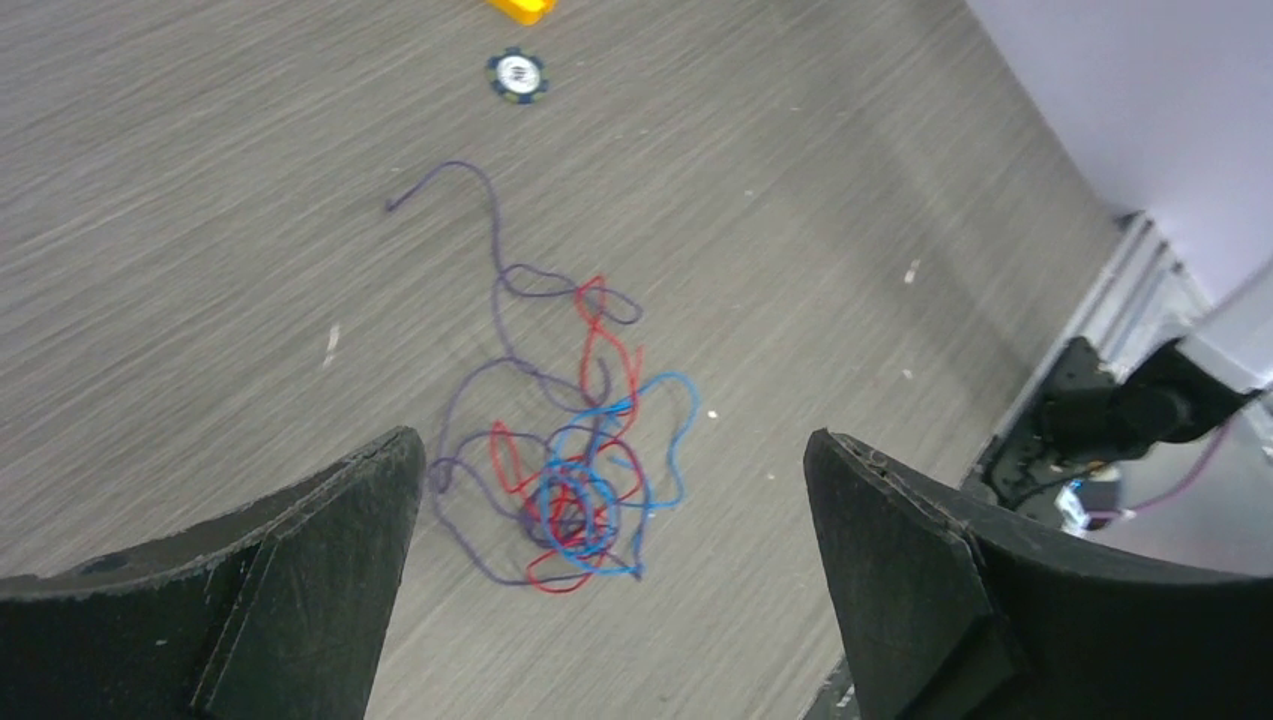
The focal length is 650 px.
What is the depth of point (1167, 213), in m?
0.69
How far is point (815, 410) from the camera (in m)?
0.48
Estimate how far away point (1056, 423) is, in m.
0.55
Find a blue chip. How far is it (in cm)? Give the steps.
Pixel: (515, 68)
Edges: (504, 52), (532, 102)
Span in pixels = sqrt((532 - 504)^2 + (102 - 52)^2) = 57 px
Actual span ≈ 3.8 cm
Distance from the camera = focal length * actual span / span in pixels = 650 * 3.8 / 57 = 43.3 cm
